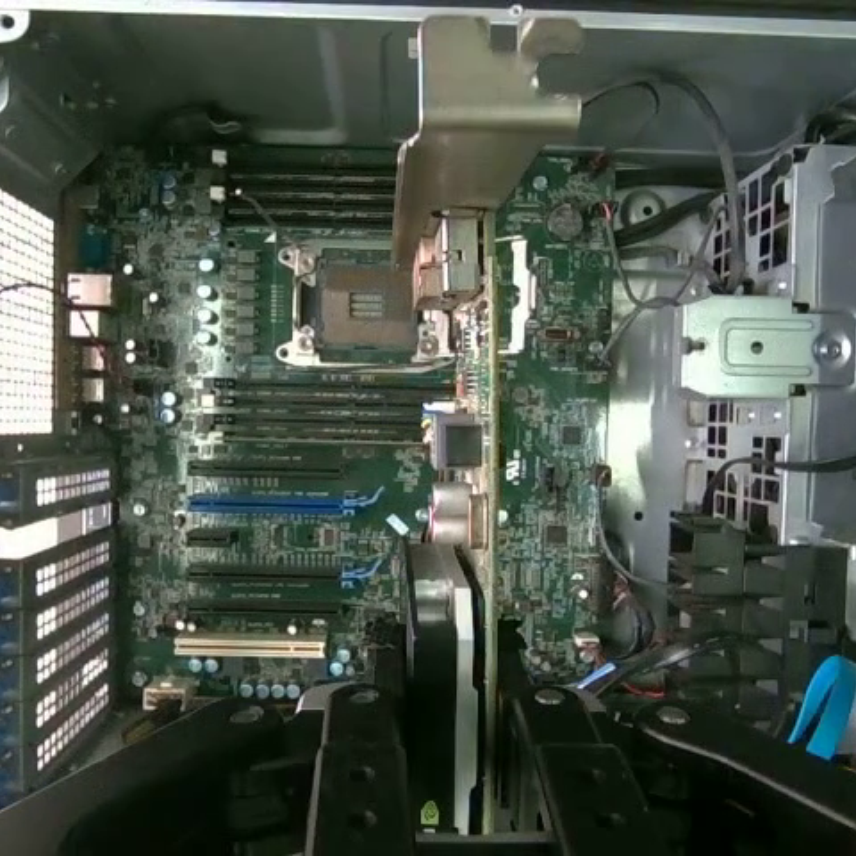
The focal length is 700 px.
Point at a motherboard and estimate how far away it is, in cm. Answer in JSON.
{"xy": [286, 382], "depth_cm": 40.8}
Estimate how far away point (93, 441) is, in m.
0.394
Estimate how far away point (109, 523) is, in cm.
39.9
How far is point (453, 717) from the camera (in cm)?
12.2
